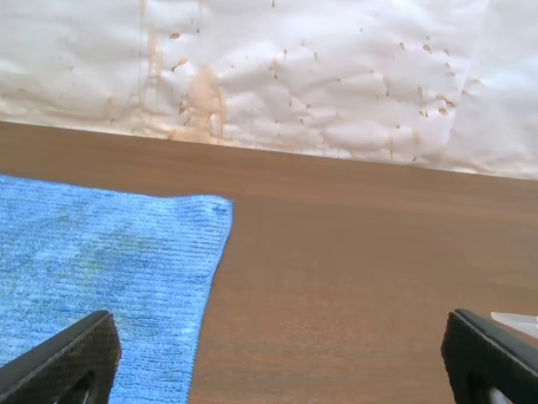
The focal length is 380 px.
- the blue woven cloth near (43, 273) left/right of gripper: Left.
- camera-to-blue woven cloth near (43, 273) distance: 32.9 centimetres.
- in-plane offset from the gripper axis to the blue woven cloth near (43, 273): Left: 21.0 centimetres, then down: 13.5 centimetres.
